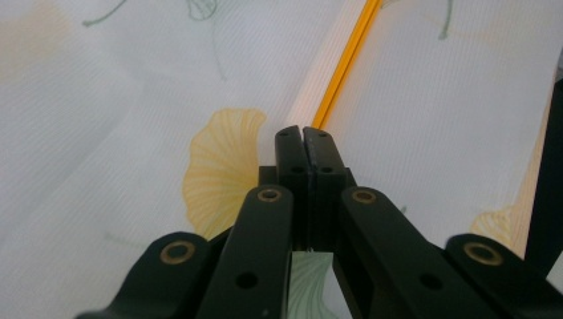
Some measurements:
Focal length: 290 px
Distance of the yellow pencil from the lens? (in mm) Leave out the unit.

131

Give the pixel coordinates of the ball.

not visible

